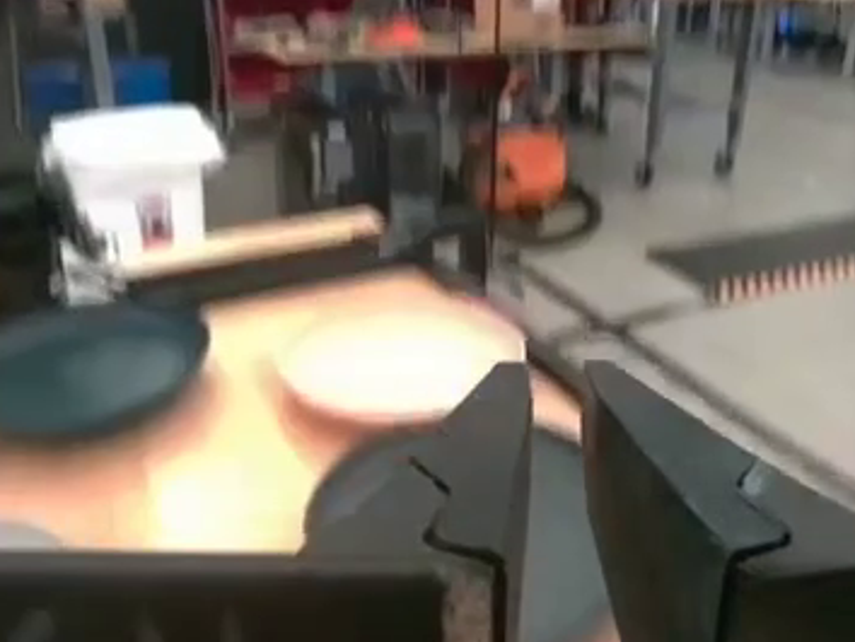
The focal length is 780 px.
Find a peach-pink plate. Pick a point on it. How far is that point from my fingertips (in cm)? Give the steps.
Where the fingertips would meet: pixel (549, 390), depth ≈ 10.9 cm
Peach-pink plate: pixel (382, 365), depth ≈ 62.4 cm
Forward = object depth − fingertip depth = 62.4 − 10.9 = 51.5 cm
Right of the fingertips ≈ -8.3 cm
Down from the fingertips ≈ 6.8 cm
Straight-line distance = √(forward² + right² + down²) = √(51.5² + (-8.3)² + 6.8²) = 52.6 cm
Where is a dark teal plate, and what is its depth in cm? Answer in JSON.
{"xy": [71, 372], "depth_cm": 59.3}
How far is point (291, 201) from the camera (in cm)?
311.2
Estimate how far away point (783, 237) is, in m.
3.173
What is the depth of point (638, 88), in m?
4.238
